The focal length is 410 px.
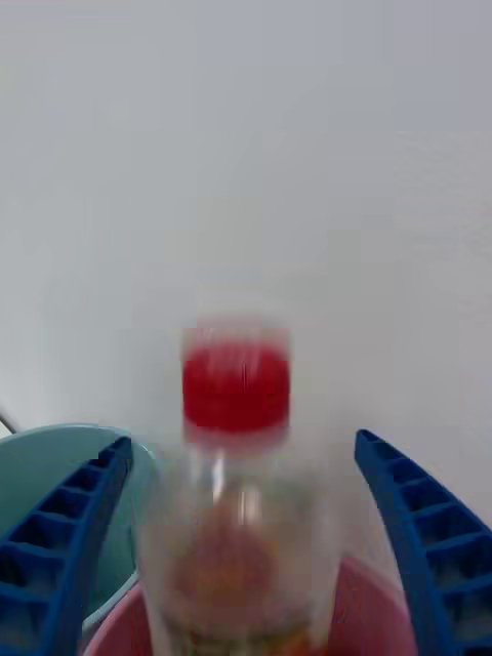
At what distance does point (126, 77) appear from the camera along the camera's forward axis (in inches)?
8.69

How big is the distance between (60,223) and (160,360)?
0.14 meters

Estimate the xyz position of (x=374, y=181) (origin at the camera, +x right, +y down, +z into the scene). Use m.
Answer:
(0.050, -0.057, 0.152)

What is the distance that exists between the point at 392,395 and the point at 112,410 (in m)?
0.26

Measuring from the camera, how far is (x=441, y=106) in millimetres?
132

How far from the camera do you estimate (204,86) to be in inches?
7.44

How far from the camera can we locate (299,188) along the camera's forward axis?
17.3 centimetres

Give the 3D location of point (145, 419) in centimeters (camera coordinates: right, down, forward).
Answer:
(-7.7, 7.1, 32.1)

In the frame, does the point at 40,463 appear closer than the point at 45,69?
No

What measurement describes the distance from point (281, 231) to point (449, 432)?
4.38 inches

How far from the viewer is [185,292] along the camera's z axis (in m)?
0.24

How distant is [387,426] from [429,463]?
0.074 ft

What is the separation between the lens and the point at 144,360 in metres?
0.30

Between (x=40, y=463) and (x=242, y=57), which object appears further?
(x=40, y=463)

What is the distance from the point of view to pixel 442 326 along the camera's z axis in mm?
151

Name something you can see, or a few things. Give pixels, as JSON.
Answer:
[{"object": "red cap", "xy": [235, 384]}]

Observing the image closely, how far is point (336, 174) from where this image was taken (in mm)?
161

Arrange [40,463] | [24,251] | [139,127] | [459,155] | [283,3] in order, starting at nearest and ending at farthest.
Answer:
1. [459,155]
2. [283,3]
3. [139,127]
4. [40,463]
5. [24,251]
